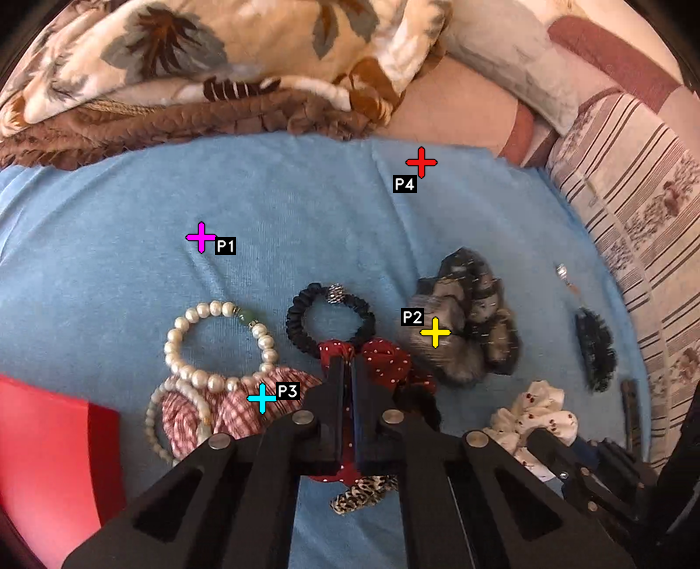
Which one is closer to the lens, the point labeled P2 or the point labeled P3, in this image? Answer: The point labeled P3 is nearer the lens.
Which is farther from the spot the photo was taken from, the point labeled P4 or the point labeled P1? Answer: The point labeled P4, by depth.
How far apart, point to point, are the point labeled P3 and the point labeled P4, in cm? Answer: About 32.6 cm.
